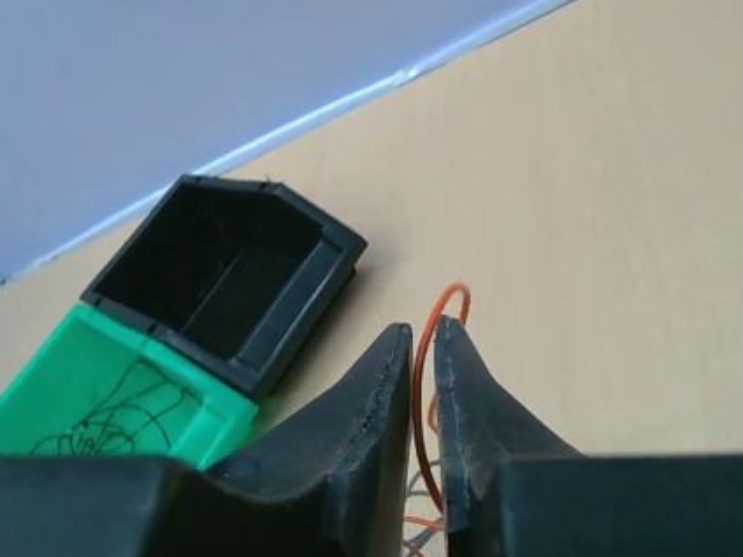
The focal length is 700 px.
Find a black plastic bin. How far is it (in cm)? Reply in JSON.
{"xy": [230, 271], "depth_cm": 55.5}
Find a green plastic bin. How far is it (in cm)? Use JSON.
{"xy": [102, 389], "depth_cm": 49.3}
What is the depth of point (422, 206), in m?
0.481
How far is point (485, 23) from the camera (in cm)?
59.6
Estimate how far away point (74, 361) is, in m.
0.482
